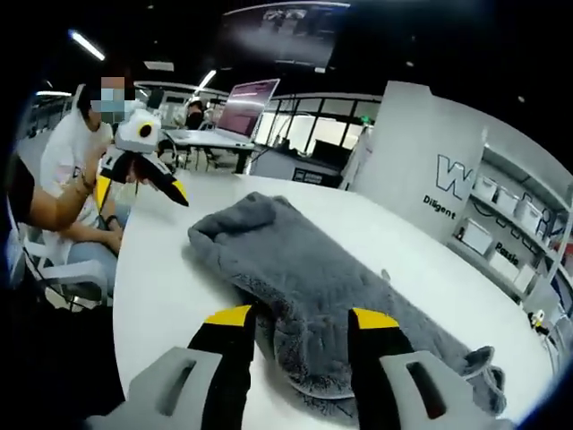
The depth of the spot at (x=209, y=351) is 6 centimetres.
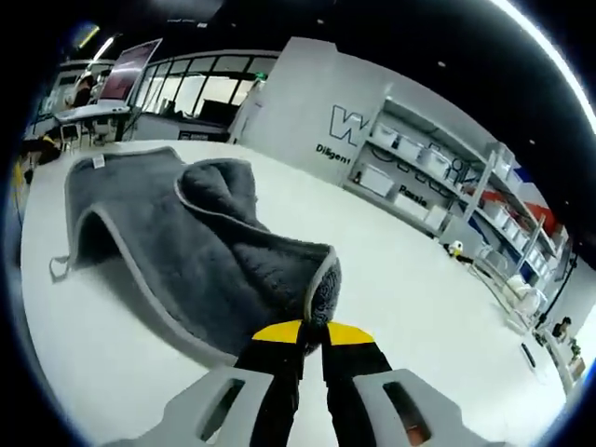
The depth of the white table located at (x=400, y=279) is 36 centimetres.
